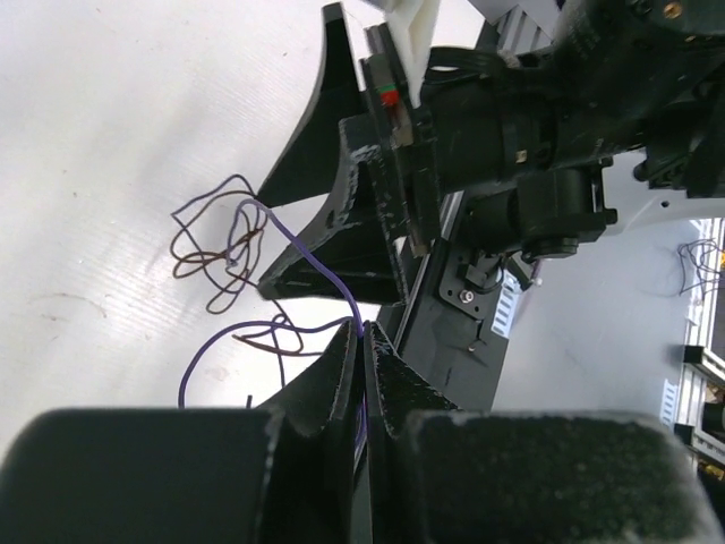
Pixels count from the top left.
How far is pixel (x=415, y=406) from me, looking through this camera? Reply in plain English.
Roughly 8.0cm from the viewpoint.
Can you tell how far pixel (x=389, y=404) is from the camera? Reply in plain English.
Estimated at 8.1cm.
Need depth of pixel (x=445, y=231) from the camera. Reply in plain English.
I'd estimate 47.1cm.
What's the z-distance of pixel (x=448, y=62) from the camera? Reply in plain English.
Around 18.6cm.
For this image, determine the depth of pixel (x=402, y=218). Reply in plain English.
Somewhere near 17.5cm.
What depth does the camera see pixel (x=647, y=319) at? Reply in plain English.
The camera is 65.4cm from pixel (x=647, y=319).
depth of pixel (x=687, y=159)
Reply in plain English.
19.5cm, roughly.
